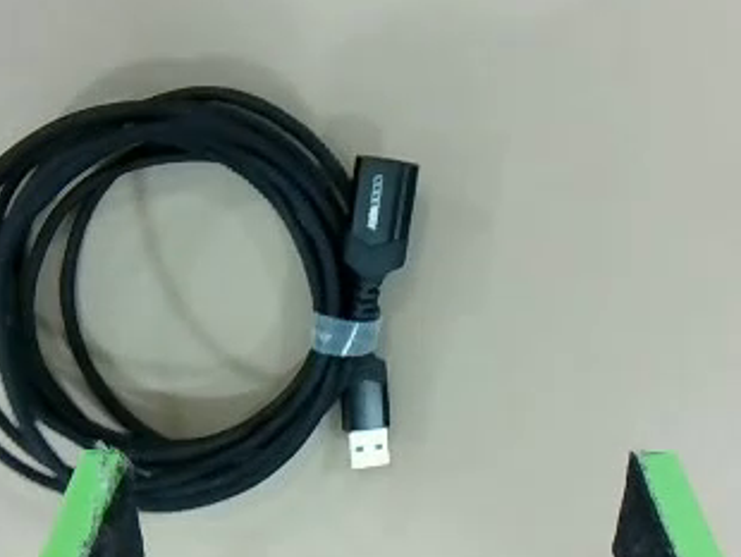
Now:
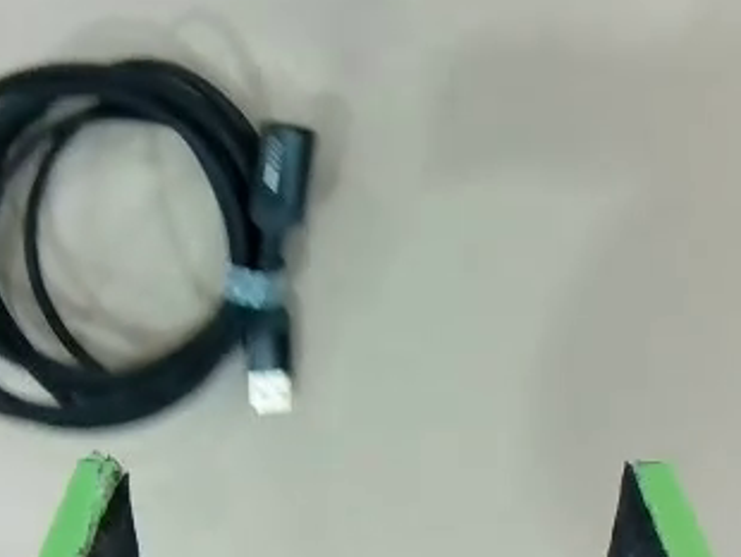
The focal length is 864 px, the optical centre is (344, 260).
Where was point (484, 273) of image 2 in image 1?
out of view
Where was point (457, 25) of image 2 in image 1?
out of view
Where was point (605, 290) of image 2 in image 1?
out of view
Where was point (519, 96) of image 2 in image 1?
out of view
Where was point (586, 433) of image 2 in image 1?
out of view
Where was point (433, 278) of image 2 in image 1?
out of view
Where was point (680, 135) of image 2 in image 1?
out of view
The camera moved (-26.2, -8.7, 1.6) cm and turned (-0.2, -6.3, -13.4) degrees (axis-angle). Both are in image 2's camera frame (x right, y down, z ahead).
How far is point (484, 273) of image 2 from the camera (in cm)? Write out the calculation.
Match in image 1: out of view, so can't triangulate
Estimated depth ≈ 27.0 cm
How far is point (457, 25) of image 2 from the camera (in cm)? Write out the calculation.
Match in image 1: out of view, so can't triangulate
Estimated depth ≈ 25.7 cm
